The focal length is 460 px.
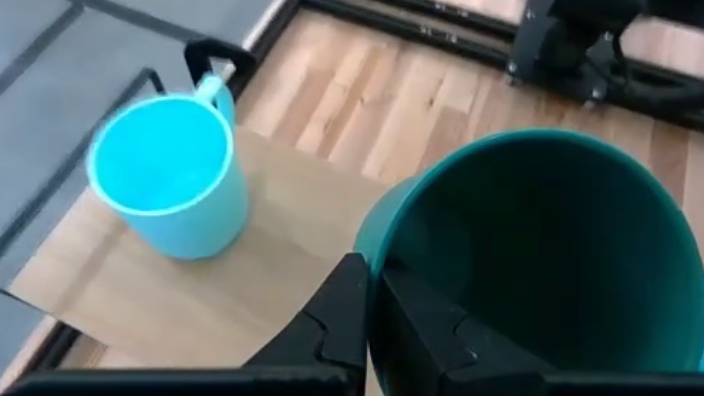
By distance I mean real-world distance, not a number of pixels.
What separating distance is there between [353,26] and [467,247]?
21.97 inches

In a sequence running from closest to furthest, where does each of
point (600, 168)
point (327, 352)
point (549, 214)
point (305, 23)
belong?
point (327, 352) < point (600, 168) < point (549, 214) < point (305, 23)

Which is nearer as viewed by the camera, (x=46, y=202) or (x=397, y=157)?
(x=397, y=157)

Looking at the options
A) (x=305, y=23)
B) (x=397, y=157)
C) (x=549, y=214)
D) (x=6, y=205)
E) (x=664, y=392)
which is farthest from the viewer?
(x=6, y=205)

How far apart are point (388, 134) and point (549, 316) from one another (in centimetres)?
44.4

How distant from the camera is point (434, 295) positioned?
0.270ft

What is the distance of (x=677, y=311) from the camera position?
0.111 m

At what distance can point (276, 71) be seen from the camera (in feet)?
1.992

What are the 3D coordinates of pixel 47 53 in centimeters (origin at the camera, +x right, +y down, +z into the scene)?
(-115.9, -54.9, 169.6)

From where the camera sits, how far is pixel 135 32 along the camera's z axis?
5.770 feet

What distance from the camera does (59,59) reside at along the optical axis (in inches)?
66.41

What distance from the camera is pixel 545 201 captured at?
13.5cm

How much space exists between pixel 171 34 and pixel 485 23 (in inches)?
57.94

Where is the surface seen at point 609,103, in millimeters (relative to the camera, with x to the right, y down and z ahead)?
(333, -122, 605)

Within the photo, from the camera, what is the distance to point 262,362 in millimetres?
60

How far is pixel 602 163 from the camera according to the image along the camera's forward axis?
112 mm

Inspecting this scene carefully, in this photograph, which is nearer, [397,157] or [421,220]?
[421,220]

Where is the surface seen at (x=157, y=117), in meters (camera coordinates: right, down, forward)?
(-0.130, -0.053, 0.301)

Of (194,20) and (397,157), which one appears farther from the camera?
(194,20)

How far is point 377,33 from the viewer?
0.649m

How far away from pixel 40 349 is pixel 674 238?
1.641ft

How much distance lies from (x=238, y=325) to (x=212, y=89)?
165 millimetres

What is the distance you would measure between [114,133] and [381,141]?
1.111ft
